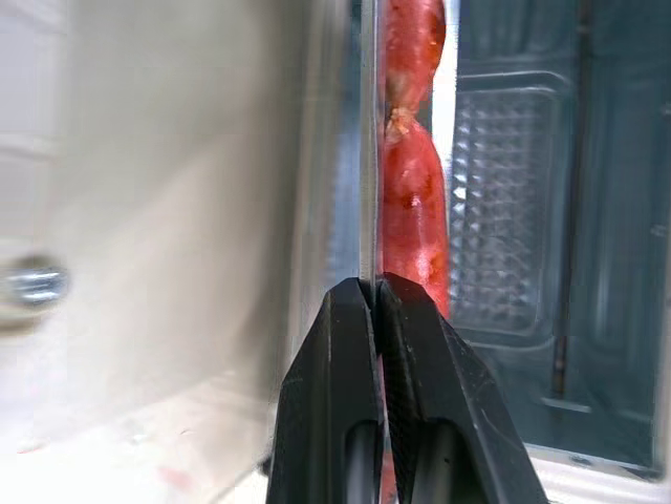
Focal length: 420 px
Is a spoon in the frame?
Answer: no
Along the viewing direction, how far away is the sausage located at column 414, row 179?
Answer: The sausage located at column 414, row 179 sits about 0.103 meters away.
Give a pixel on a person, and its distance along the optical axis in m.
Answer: I don't see the person anywhere in the frame.
